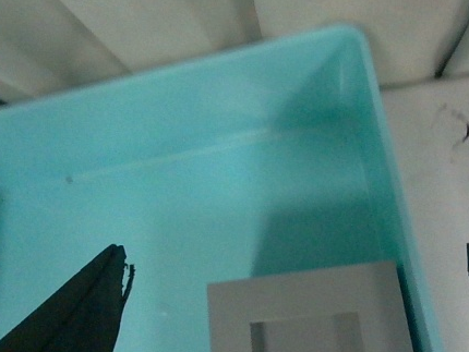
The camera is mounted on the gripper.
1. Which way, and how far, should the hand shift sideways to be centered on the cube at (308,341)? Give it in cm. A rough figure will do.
2 centimeters to the right, approximately.
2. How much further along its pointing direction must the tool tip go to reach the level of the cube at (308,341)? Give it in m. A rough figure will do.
Approximately 0.05 meters.
